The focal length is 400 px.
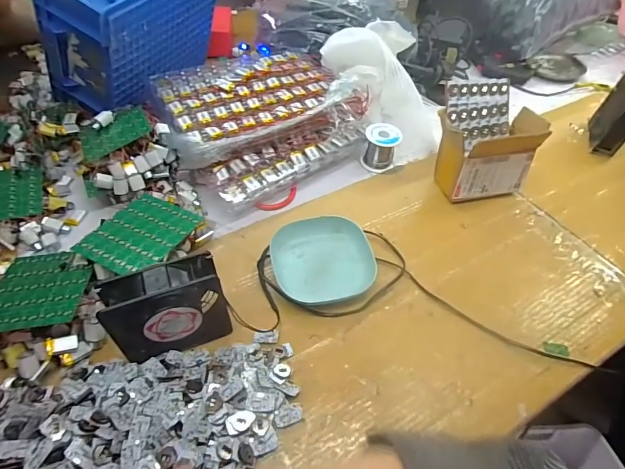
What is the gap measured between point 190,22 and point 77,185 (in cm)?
39.6

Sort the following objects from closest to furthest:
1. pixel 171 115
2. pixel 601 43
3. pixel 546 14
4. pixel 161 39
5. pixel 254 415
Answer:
pixel 254 415, pixel 171 115, pixel 161 39, pixel 546 14, pixel 601 43

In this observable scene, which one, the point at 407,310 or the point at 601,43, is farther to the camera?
the point at 601,43

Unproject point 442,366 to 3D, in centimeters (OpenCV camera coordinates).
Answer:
(15.3, 15.6, 46.9)

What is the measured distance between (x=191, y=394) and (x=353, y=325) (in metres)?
0.21

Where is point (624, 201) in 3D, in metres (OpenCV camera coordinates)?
(0.574, -0.060, 0.734)

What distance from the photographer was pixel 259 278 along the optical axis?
54.8 centimetres

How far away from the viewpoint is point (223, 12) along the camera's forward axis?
1004 millimetres

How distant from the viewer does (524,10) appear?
968 millimetres

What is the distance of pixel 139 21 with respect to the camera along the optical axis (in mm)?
663

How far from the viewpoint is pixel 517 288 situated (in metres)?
0.57

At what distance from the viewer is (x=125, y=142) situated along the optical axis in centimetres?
61.7

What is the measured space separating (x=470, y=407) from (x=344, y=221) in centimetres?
29.6

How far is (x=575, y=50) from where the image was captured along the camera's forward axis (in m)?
1.14

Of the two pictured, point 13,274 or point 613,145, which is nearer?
point 13,274

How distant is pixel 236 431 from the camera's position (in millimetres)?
401

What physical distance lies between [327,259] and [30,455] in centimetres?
38.9

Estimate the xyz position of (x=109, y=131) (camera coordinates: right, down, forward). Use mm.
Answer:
(-327, -166, 644)

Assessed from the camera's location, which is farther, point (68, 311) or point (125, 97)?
point (125, 97)

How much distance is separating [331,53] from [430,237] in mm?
387

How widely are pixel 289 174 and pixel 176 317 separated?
1.003 feet

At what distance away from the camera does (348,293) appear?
0.54 metres

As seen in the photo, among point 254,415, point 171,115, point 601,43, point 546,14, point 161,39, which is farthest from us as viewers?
point 601,43
